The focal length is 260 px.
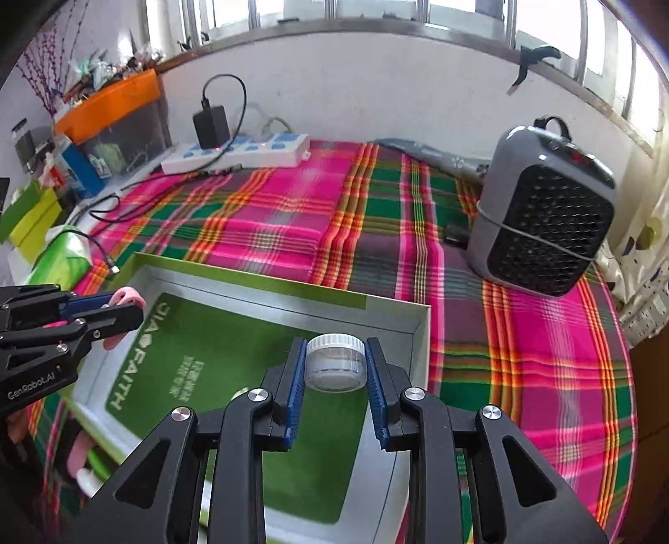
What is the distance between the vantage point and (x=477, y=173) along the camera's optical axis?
0.884 feet

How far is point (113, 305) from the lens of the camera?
117mm

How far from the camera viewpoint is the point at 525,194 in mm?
124

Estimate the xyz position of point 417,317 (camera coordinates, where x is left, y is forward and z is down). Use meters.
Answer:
(-0.051, 0.147, 0.022)

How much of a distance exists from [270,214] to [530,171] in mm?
231

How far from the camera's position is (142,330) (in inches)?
6.63

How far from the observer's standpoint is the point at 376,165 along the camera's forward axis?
12.79 inches

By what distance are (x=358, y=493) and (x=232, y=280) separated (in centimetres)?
15.8

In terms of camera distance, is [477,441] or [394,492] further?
[394,492]

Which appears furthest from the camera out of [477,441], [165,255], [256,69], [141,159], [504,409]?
[141,159]

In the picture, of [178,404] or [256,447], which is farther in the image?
[178,404]

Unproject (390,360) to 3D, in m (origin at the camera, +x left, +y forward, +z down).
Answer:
(-0.036, 0.154, 0.050)

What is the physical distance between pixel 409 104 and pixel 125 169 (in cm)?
55.5

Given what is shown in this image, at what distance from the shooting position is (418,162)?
33.3 cm

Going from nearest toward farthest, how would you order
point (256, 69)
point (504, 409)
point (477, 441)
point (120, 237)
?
point (477, 441) < point (504, 409) < point (120, 237) < point (256, 69)

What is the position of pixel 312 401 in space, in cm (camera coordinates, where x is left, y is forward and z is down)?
(1.2, 14.0, 7.1)

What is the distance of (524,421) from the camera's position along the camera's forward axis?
0.119 m

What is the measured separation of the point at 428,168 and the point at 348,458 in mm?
354

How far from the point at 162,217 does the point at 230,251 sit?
0.465 feet

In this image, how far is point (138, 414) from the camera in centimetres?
12.6

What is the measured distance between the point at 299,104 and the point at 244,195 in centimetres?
22.2

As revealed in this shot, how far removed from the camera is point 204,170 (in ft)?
1.102
